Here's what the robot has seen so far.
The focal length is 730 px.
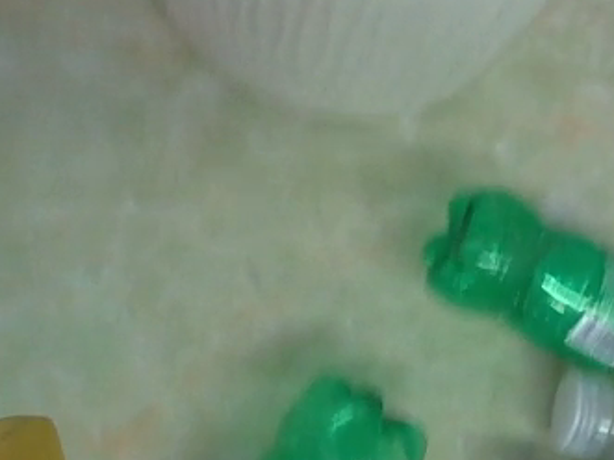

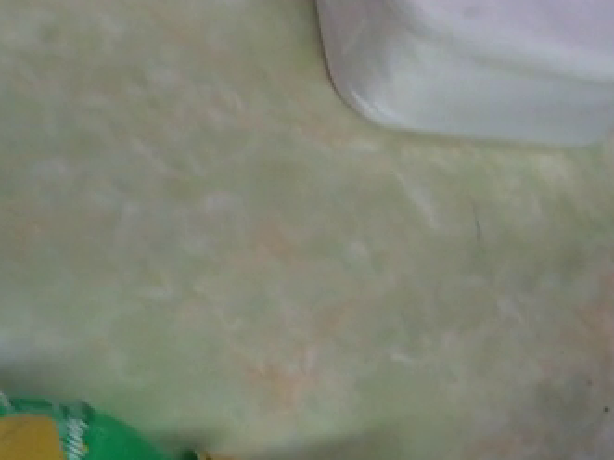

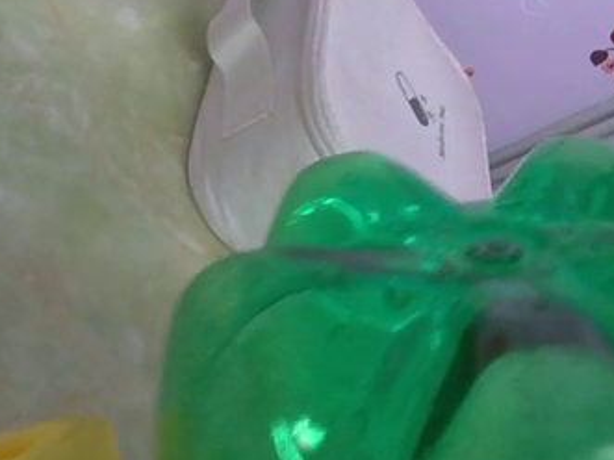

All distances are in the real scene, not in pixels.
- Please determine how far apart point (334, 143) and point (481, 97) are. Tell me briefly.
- About 43.4cm, straight-line.
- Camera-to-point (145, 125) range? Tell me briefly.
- Depth: 39.2cm.
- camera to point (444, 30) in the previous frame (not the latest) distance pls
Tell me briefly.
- About 37.2cm from the camera.
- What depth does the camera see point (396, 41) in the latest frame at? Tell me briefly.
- It's about 48.6cm away.
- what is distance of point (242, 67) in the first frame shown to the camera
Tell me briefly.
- That's 37.5cm.
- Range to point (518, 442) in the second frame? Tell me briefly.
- That's 38.2cm.
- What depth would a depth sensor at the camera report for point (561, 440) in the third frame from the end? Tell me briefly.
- Close to 33.9cm.
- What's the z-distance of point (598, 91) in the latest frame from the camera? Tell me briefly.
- The camera is 74.6cm from point (598, 91) in the latest frame.
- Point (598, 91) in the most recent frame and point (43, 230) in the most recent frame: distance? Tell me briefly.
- Roughly 61.9cm in a straight line.
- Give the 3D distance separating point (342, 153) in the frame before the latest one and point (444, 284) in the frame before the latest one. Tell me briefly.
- Best guess: 9.7cm.
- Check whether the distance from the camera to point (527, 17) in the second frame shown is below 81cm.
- yes
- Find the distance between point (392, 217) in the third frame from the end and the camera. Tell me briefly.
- It's 38.7cm away.
